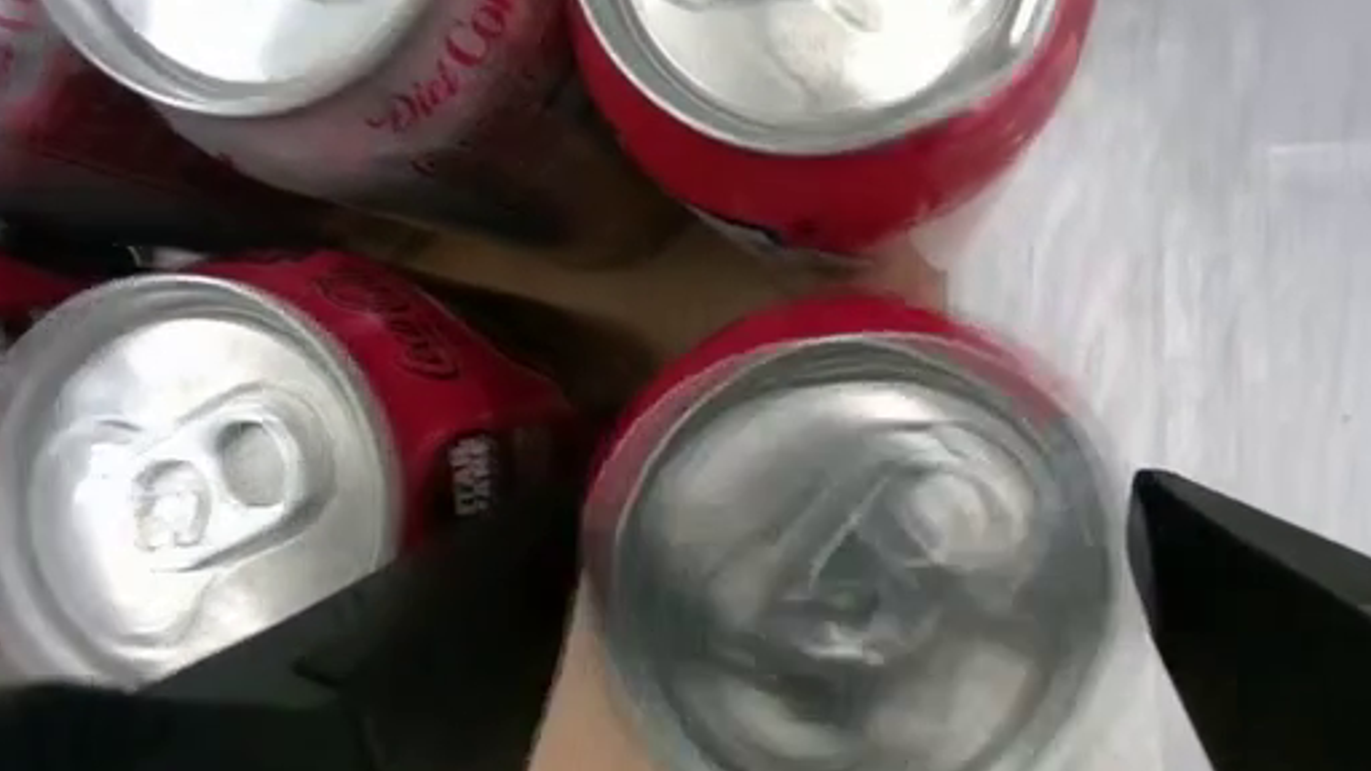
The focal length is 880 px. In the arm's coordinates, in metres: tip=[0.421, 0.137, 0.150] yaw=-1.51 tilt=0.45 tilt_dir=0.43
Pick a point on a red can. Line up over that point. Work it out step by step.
Red can: at (842, 603)
Spot straight below the gripper: (857, 534)
Offset right in the image ~ 0.000 m
Offset up in the image ~ -0.005 m
Image right, in the arm's axes = (cos(yaw), sin(yaw)) = (cos(-1.51), sin(-1.51)) = (0.061, -0.998)
Image up, in the arm's axes = (-sin(yaw), cos(yaw)) = (0.998, 0.061)
Move = offset right * image right + offset up * image up = 0.000 * (0.061, -0.998) + (-0.005) * (0.998, 0.061) = (-0.005, 0.000) m
New position = tip + move = (0.421, 0.137) + (-0.005, 0.000) = (0.416, 0.137) m
Distance to move = sqrt((-0.005)**2 + 0.000**2) = 0.005 m
Lined up before moving (within 0.02 m)? 0.005 < 0.02, so yes
